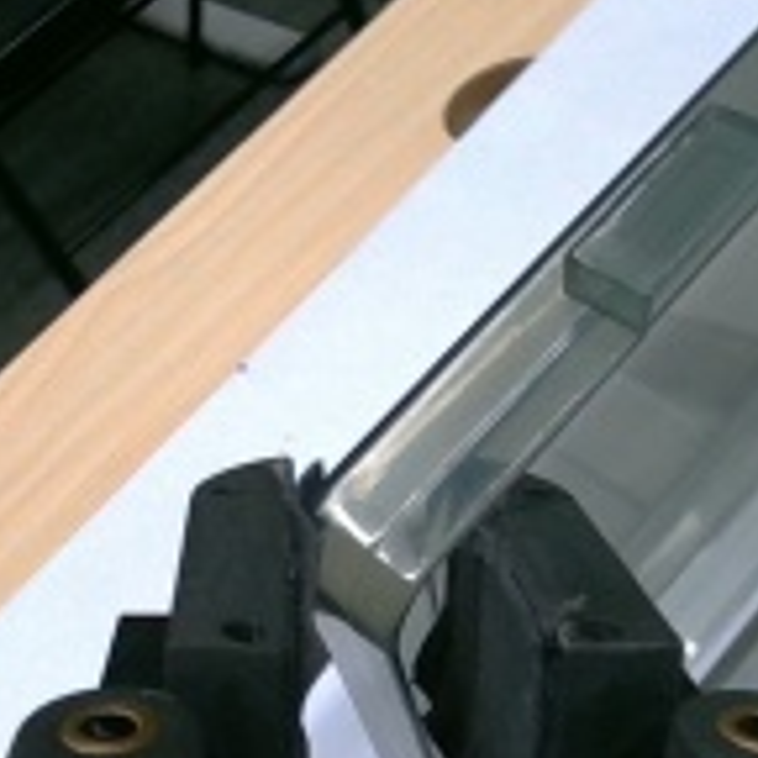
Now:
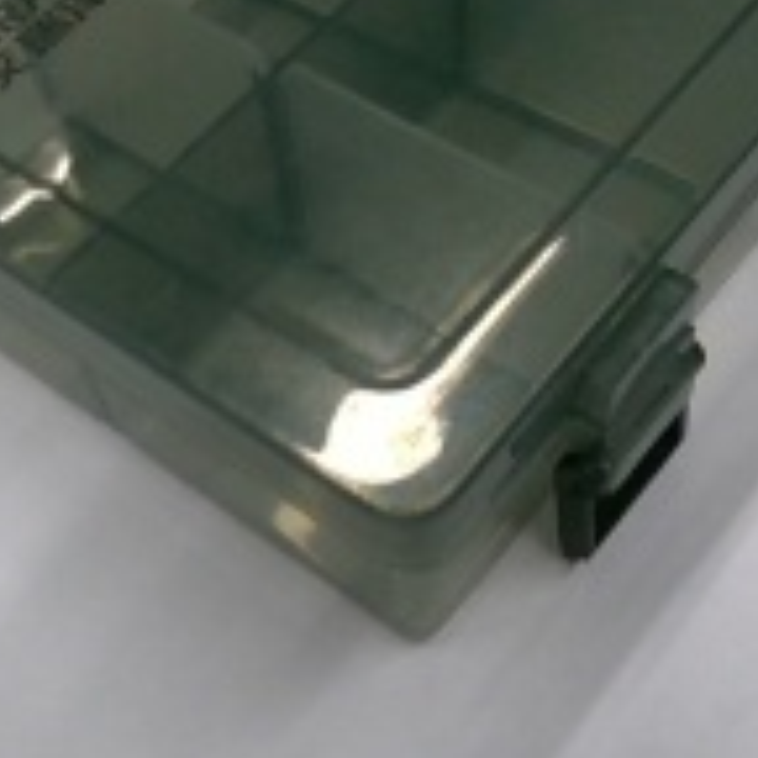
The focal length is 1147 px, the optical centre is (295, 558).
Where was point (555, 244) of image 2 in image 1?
out of view
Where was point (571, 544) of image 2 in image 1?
out of view
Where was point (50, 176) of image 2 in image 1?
out of view
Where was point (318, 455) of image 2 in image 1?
out of view
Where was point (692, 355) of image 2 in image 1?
out of view
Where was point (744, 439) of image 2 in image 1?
out of view
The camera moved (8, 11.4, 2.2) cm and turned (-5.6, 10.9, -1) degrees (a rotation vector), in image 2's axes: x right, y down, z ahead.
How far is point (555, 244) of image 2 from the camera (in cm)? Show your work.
Same point in image 1: out of view, so can't triangulate
Estimated depth ≈ 14.4 cm
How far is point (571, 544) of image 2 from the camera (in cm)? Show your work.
Same point in image 1: out of view, so can't triangulate
Estimated depth ≈ 16.5 cm
